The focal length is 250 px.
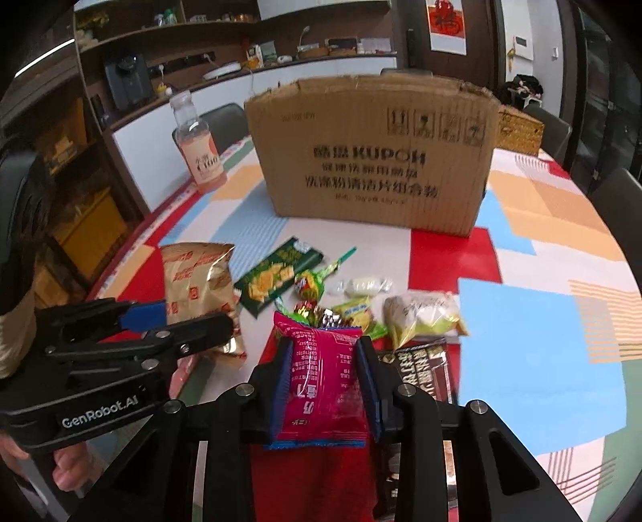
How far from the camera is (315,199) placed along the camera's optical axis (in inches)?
10.30

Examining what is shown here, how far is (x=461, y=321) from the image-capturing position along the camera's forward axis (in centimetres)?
15.3

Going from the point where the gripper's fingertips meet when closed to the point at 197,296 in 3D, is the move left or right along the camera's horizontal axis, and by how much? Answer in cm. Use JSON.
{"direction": "left", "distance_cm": 7.1}

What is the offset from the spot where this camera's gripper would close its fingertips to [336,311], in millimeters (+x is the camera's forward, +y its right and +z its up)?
(65, 8, 9)

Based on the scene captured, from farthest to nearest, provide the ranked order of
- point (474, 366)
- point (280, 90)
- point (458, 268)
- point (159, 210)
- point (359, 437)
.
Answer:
point (159, 210) → point (280, 90) → point (458, 268) → point (474, 366) → point (359, 437)

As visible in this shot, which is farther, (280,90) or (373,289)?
(280,90)

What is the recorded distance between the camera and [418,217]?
0.238 metres

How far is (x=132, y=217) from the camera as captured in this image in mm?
878

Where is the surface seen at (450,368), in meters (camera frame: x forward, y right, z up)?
(0.142, 0.083, -0.061)

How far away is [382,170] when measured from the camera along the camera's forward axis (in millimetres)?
208

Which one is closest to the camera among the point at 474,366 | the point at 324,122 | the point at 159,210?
the point at 474,366

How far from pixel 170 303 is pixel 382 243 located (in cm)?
19.9

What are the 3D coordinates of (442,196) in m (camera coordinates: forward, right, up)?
(0.207, 0.112, 0.076)

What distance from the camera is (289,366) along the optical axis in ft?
0.308

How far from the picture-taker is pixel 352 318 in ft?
0.590

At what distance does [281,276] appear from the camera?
0.718 ft

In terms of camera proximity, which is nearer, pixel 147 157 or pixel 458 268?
pixel 458 268

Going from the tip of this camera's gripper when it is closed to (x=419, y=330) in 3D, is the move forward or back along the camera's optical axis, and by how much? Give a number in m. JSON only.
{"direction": "forward", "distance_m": 0.025}

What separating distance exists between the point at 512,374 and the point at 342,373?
14.4 centimetres

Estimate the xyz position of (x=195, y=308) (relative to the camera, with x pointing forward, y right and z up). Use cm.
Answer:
(12.2, -7.1, -1.7)

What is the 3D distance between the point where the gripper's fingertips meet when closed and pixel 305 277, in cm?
8.2

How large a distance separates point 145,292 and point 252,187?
0.233 m

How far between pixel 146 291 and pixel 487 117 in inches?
15.80

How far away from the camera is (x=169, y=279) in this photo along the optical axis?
12.8cm

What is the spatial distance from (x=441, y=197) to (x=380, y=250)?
81 mm

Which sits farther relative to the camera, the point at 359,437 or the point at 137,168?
the point at 137,168

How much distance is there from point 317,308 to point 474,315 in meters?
0.132
